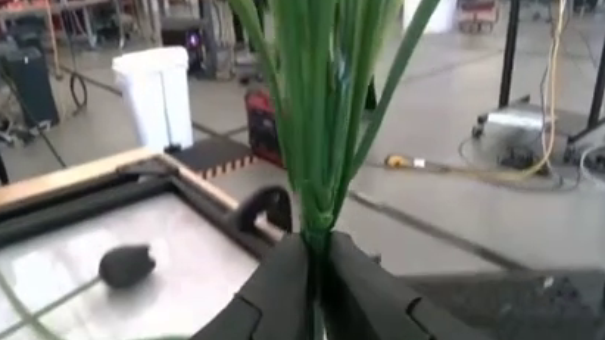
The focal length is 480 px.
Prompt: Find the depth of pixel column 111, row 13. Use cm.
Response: 475 cm

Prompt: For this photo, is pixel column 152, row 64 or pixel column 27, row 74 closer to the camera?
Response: pixel column 152, row 64

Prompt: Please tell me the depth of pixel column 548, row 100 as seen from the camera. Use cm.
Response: 292 cm

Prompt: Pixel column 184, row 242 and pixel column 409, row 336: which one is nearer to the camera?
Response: pixel column 409, row 336

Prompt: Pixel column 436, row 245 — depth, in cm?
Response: 203 cm

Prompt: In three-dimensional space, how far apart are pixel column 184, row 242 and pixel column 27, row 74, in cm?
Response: 338 cm

